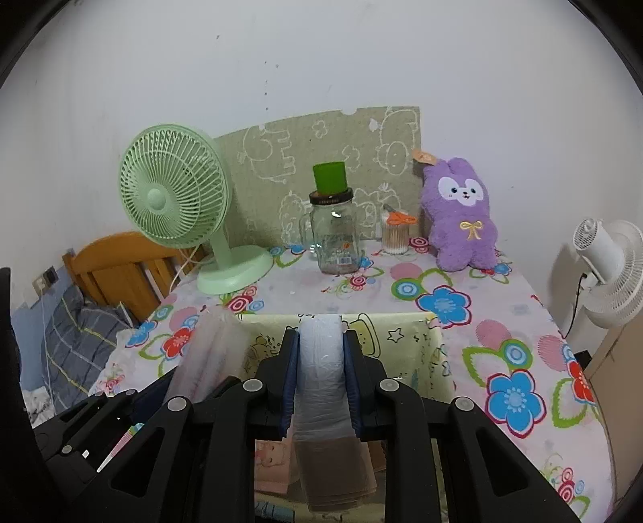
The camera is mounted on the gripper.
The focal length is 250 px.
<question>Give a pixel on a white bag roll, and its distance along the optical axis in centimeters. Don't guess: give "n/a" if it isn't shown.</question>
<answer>(321, 374), 10.1 centimetres</answer>
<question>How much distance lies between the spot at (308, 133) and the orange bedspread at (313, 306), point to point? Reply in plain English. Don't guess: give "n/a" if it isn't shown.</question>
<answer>n/a</answer>
